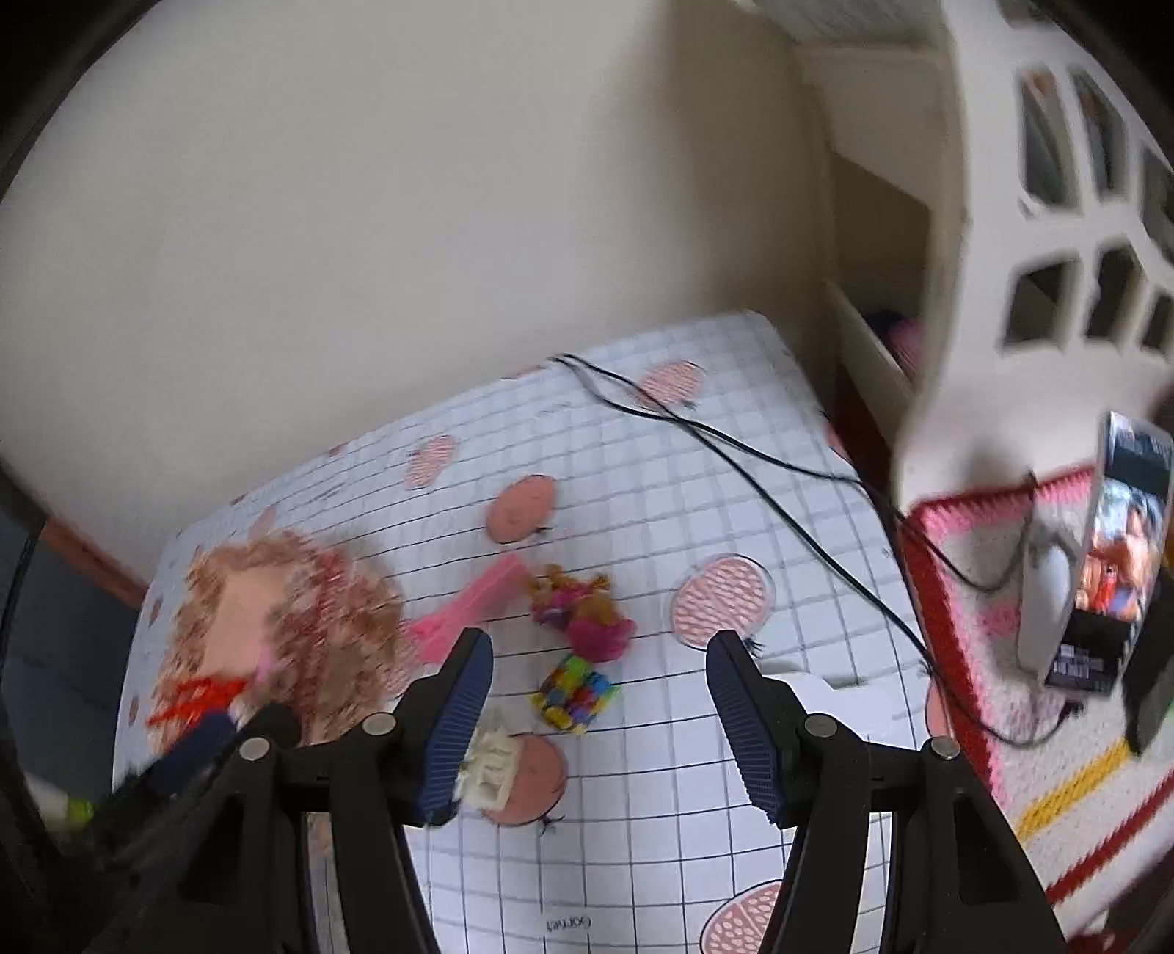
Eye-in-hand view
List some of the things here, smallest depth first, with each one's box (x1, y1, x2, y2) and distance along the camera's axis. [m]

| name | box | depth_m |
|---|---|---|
| white plastic object | [763, 671, 903, 740] | 0.203 |
| colorful puzzle cube | [531, 654, 619, 734] | 0.243 |
| white plastic object | [457, 725, 522, 811] | 0.258 |
| small pink doll toy | [530, 564, 635, 664] | 0.258 |
| pink plastic object | [566, 618, 635, 664] | 0.258 |
| pink plastic object | [406, 553, 531, 664] | 0.307 |

